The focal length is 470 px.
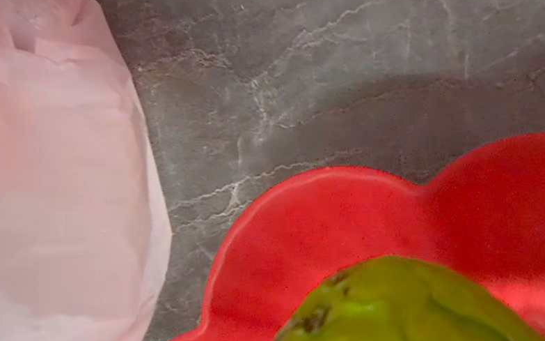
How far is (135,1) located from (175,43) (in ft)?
0.103

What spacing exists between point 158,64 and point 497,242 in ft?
0.584

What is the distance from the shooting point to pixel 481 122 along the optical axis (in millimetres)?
171

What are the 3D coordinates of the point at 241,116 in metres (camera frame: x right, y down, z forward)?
(-0.011, -0.022, 0.226)

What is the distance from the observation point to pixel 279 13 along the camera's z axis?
21.9cm

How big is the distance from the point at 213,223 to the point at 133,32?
0.097m

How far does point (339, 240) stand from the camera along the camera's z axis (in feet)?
0.531

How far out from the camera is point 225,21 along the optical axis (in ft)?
0.764

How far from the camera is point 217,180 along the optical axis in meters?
0.230

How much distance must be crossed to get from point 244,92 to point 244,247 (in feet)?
0.275

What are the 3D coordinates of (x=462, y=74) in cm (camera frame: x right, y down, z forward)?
(7.5, -3.6, 17.6)

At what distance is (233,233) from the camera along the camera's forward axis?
163 millimetres

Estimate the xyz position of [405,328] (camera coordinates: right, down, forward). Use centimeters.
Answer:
(2.1, 2.4, 7.2)

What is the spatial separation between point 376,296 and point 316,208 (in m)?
0.078

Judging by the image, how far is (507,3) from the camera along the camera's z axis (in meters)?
0.168

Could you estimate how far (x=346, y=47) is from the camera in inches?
7.94

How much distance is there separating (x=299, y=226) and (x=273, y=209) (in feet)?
0.034

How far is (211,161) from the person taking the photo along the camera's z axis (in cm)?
23.3
